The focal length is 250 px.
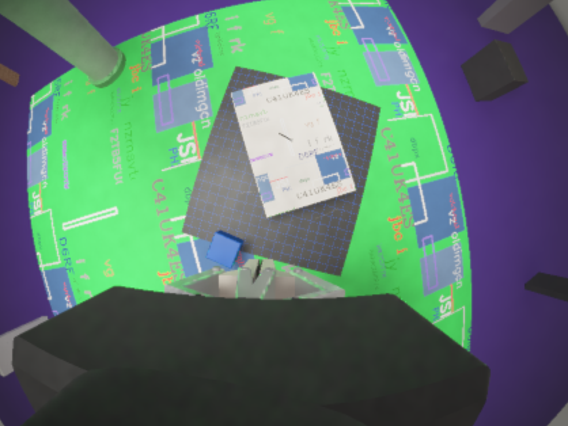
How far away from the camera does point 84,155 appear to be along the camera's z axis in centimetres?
36.4

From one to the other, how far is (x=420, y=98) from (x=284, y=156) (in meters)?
0.295

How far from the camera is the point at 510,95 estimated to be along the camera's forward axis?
3.433 feet

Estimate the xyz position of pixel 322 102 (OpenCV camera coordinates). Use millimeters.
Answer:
(59, -168, 353)

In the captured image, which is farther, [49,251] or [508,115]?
[508,115]

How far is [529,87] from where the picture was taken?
1.060m

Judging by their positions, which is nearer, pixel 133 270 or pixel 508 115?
pixel 133 270

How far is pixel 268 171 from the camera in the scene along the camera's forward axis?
350 millimetres

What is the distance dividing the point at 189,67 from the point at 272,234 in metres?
0.328

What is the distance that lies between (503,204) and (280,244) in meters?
1.420

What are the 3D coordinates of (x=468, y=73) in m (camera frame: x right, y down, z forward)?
(1.048, -0.769, 0.991)

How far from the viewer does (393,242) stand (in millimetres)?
392

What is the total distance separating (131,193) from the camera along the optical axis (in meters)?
0.371

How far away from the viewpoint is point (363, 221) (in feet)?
1.277

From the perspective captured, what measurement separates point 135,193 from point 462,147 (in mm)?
1368

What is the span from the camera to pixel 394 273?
393mm
